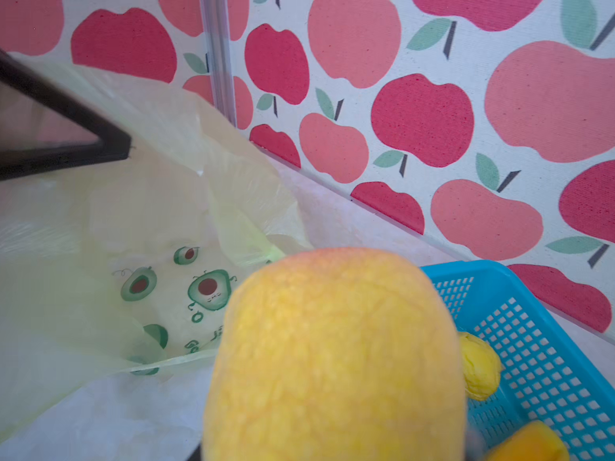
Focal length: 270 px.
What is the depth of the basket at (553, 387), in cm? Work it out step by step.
Real size ≈ 14.4 cm
Edges: (481, 432), (579, 348)
Size in the image = √((579 - 481)² + (432 - 348)²) = 129 px
Distance = focal length · real size / size in the image = 270 · 14.4 / 129 = 30.1 cm
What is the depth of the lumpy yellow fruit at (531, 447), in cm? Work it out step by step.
Real size ≈ 7.3 cm
Edges: (494, 447), (566, 447)
Size in the image = 566 - 494 = 72 px
Distance = focal length · real size / size in the image = 270 · 7.3 / 72 = 27.4 cm
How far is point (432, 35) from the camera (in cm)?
41.4
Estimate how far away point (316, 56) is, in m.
0.531
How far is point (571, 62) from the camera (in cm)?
34.6
